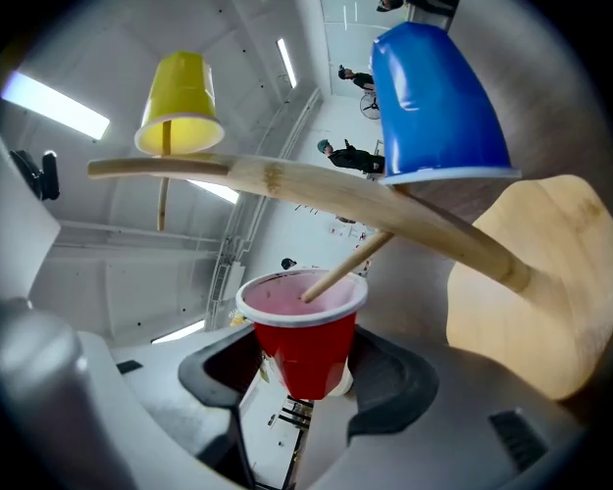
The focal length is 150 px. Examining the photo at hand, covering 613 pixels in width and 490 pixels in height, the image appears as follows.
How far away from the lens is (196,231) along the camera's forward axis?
2470 millimetres

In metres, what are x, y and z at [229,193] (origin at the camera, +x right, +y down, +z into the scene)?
(-1.233, -0.829, 2.141)

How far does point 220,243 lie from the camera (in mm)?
3125

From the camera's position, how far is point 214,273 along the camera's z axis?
2508 mm

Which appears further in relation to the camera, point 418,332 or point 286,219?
point 286,219

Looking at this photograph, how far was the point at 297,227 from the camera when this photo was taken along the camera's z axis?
129.34 inches

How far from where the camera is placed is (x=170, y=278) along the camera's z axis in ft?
6.55

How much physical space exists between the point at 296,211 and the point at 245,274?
78.20 inches

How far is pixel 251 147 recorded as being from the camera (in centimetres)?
317.0

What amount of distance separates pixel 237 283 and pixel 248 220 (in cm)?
150.9

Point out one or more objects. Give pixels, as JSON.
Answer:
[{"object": "tree", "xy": [285, 177]}]

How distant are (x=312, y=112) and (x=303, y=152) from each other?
1506 mm

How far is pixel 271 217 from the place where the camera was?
11.282ft

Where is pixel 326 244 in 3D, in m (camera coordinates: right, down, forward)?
(0.419, -0.010, 3.131)

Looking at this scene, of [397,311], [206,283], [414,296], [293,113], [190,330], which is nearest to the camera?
[414,296]

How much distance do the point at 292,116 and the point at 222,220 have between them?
11.215 feet

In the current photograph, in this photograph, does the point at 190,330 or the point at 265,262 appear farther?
the point at 265,262

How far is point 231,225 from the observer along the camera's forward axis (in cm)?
300.4
